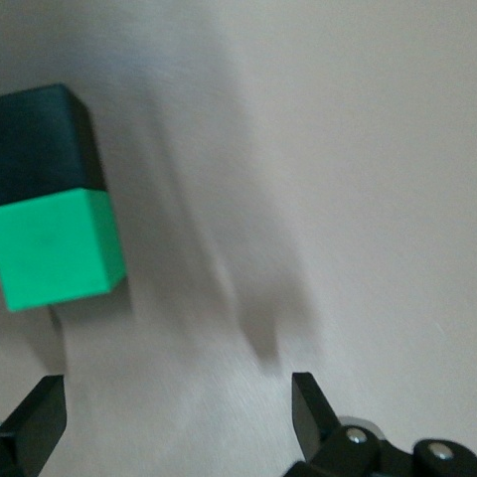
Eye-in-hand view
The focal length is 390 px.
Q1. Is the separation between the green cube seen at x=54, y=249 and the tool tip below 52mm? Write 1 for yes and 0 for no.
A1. 0

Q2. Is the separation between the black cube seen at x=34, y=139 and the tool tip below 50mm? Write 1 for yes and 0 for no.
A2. 0

